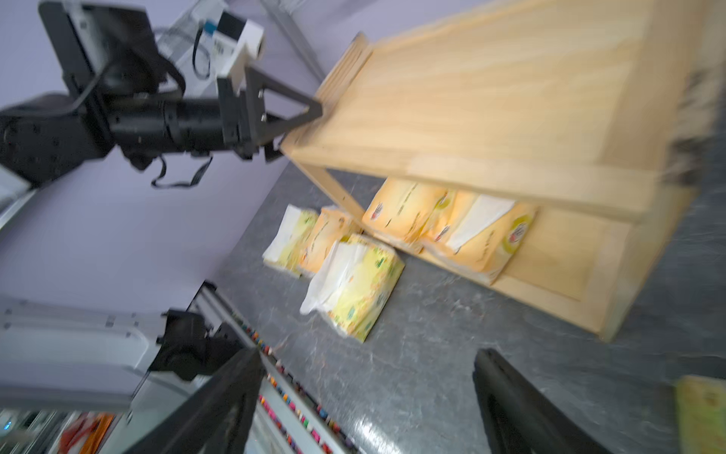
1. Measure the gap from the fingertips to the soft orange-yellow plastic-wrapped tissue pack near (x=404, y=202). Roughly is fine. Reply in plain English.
Distance from the claw tips to the soft orange-yellow plastic-wrapped tissue pack near (x=404, y=202) is estimated at 29 cm.
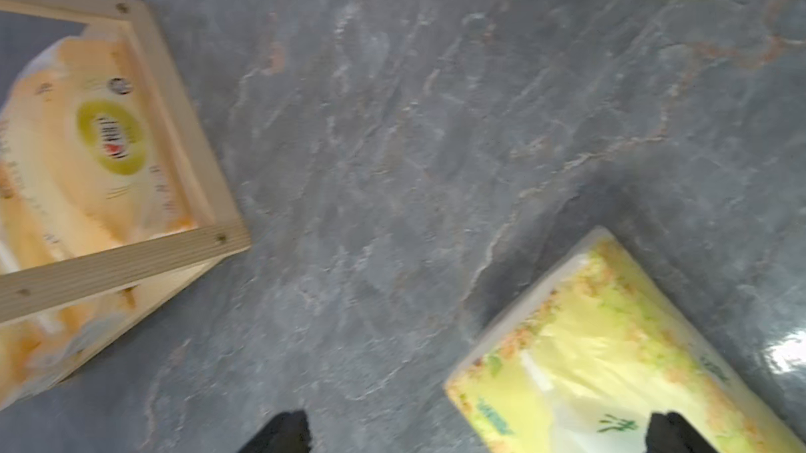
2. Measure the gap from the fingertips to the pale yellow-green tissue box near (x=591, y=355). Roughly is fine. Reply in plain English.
Distance from the claw tips to the pale yellow-green tissue box near (x=591, y=355) is estimated at 9 cm.
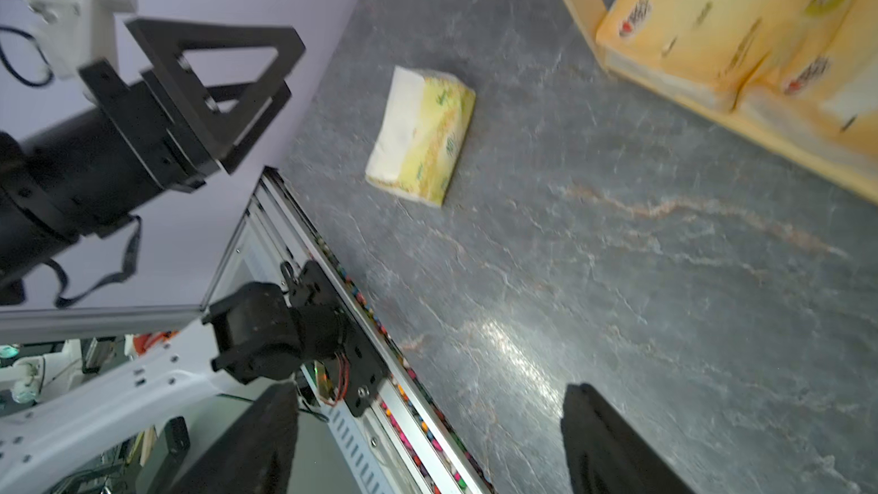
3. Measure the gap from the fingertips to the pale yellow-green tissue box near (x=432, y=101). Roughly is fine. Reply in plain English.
Distance from the claw tips to the pale yellow-green tissue box near (x=432, y=101) is estimated at 34 cm.
